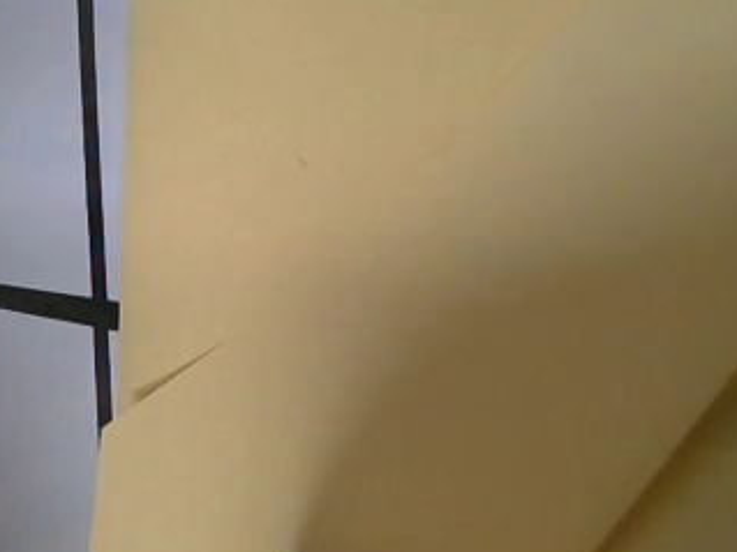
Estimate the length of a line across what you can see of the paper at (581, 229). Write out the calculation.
Physical span ~ 2.7 cm
Edge pixels: (482, 122), (722, 382)
Apparent span = sqrt((722 - 482)**2 + (382 - 122)**2) = 354 px
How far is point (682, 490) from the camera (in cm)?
6.6
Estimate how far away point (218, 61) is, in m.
0.098
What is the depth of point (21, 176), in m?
0.137
